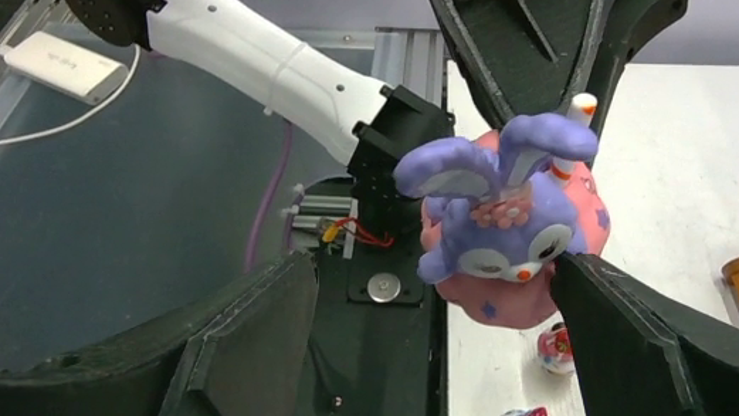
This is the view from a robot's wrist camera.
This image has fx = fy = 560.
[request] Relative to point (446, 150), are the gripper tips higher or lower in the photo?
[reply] lower
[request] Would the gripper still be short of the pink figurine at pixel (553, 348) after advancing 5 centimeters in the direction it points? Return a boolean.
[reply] true
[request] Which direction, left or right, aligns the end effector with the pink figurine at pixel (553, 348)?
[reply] right
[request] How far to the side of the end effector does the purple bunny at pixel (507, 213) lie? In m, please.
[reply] 0.018 meters to the right
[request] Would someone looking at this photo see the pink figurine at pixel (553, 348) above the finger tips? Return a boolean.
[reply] false
